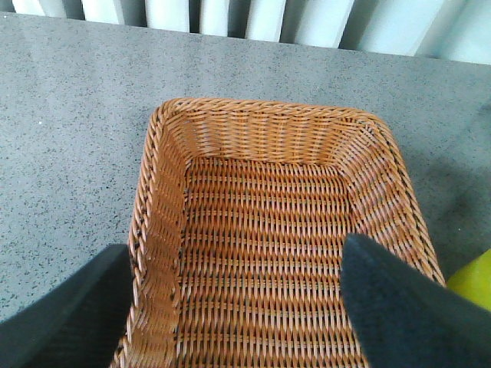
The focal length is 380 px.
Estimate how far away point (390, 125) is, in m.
0.50
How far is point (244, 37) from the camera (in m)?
0.59
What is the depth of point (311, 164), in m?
0.42
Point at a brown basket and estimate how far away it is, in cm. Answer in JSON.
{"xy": [255, 188], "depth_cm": 39.4}
